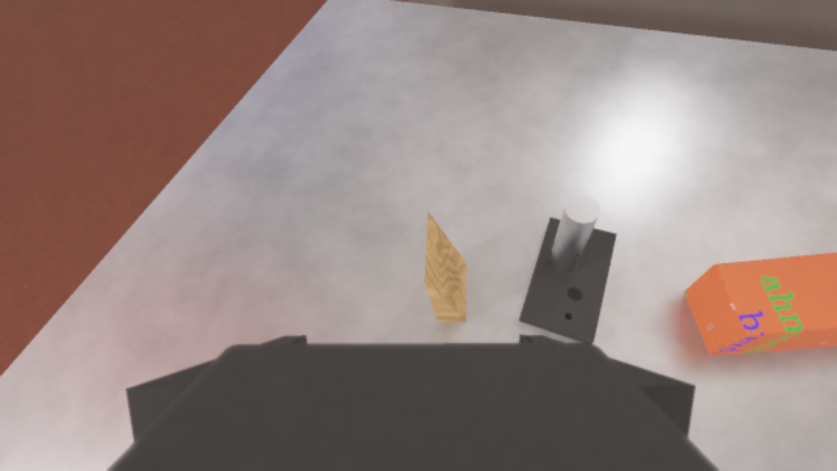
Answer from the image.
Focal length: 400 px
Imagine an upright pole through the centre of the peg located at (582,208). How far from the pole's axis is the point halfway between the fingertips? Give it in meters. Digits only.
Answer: 0.126
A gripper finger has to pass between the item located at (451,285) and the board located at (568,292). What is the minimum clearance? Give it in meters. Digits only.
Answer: 0.036
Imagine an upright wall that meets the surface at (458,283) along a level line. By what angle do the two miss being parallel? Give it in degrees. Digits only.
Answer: 16
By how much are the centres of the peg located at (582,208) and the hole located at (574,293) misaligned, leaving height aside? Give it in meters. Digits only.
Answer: 0.026
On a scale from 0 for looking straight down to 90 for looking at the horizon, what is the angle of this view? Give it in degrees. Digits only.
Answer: 31
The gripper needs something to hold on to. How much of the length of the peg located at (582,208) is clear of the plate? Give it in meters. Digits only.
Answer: 0.066
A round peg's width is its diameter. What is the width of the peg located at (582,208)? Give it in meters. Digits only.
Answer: 0.019
